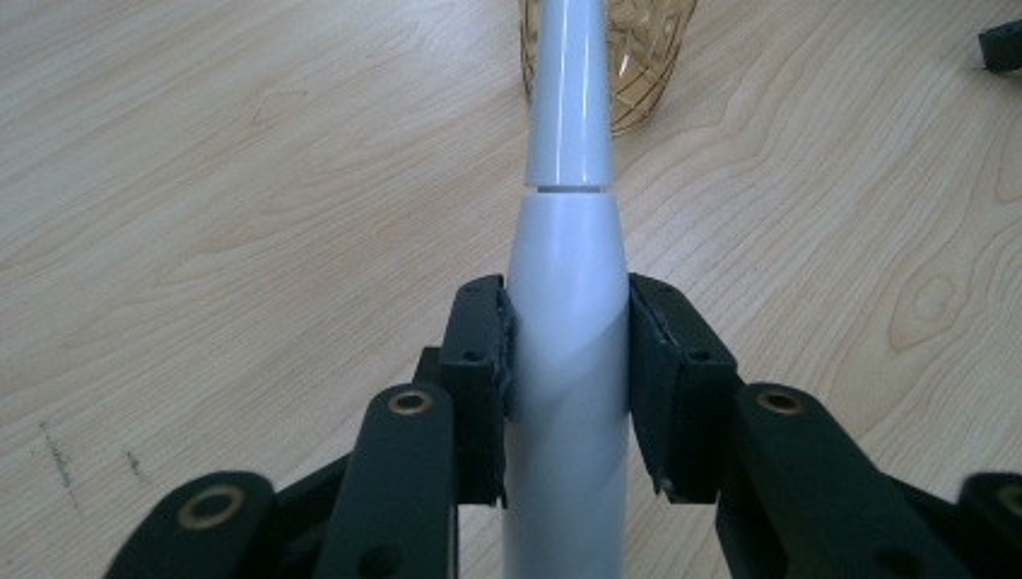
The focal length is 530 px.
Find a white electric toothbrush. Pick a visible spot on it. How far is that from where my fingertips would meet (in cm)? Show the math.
Where the fingertips would meet: at (556, 324), depth ≈ 11.4 cm
White electric toothbrush: at (570, 273), depth ≈ 8.9 cm
Forward = object depth − fingertip depth = 8.9 − 11.4 = -2.5 cm
Right of the fingertips ≈ 0.0 cm
Down from the fingertips ≈ -1.0 cm
Distance = √(forward² + right² + down²) = √((-2.5)² + 0.0² + (-1.0)²) = 2.7 cm
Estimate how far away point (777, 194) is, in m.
0.236
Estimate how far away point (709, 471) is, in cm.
7.8
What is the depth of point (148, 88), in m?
0.273
